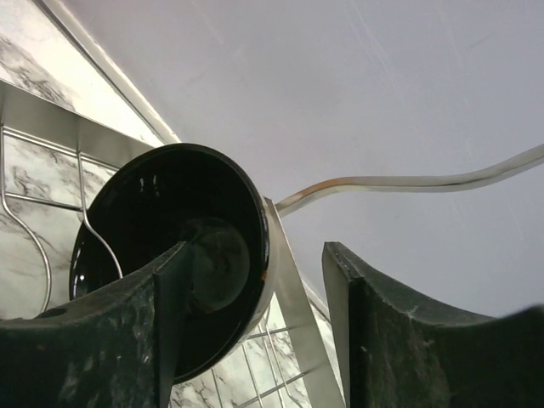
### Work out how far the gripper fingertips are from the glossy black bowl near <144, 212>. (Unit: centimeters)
7.5

